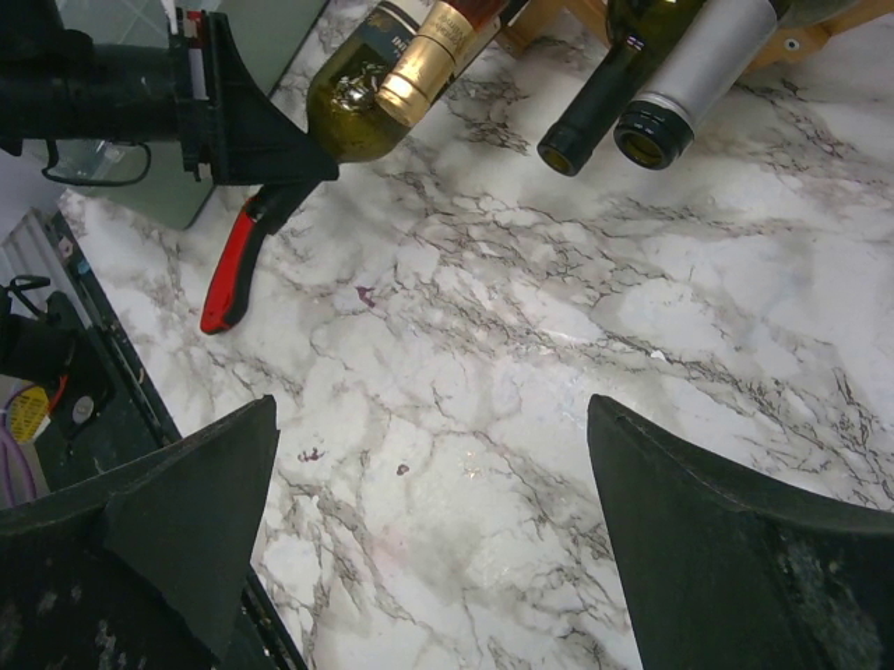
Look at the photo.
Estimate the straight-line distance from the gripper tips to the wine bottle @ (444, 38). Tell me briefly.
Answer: The wine bottle @ (444, 38) is located 24.0 cm from the end effector's fingertips.
